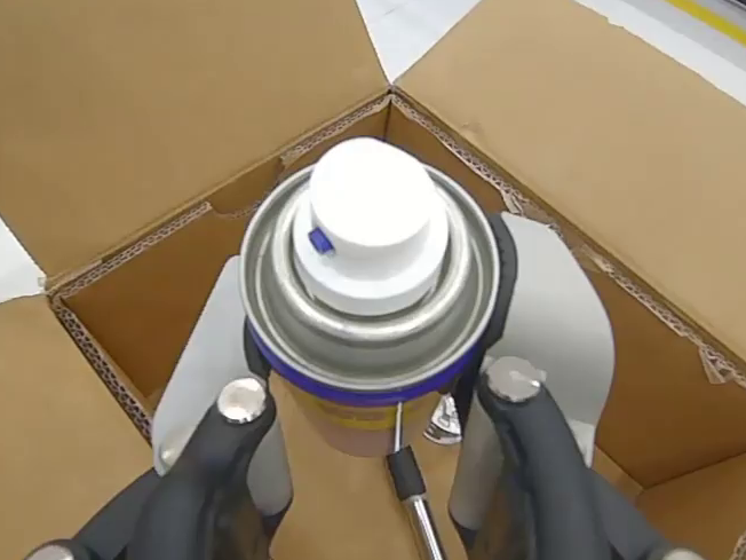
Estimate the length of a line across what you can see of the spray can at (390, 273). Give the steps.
Real size ≈ 4.4 cm
Opposite edges: (272, 370), (475, 204)
Apparent size = √((475 − 272)² + (370 − 204)²) = 262 px
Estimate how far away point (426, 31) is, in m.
1.64
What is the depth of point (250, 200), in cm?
31.6
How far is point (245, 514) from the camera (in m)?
0.08
